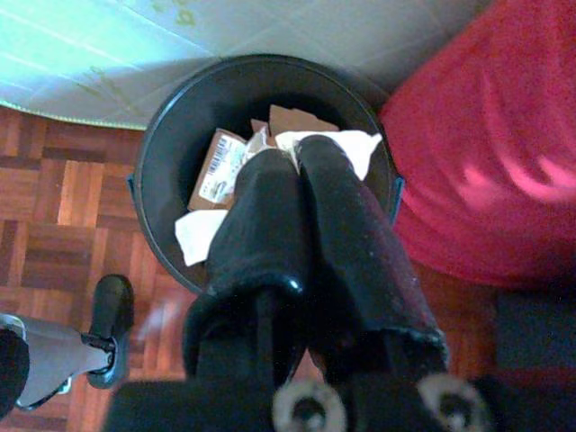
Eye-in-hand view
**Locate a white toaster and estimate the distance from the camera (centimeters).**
no white toaster visible

**Along the viewing direction, how far away is the surface at (168, 241)? (Unit: centimeters) A rough figure will do. Leave out the unit.**
45

**At which pixel can you see a black round bin, and how far away, in centimeters?**
(172, 153), 48 cm

**Which has the lower depth value, the surface at (14, 132) or the surface at (181, 99)?**
surface at (181, 99)

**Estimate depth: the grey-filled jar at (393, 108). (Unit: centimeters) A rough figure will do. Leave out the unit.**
not in this picture

